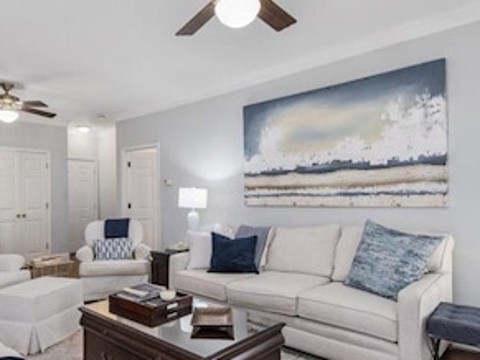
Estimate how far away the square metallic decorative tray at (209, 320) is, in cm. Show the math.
Edge pixels: (190, 320), (232, 320)
Actual span: about 23.7 cm
Apparent span = 232 - 190 = 42 px
Focal length: about 390 px
Distance = focal length * actual span / apparent span = 390 * 23.7 / 42 = 220.1 cm
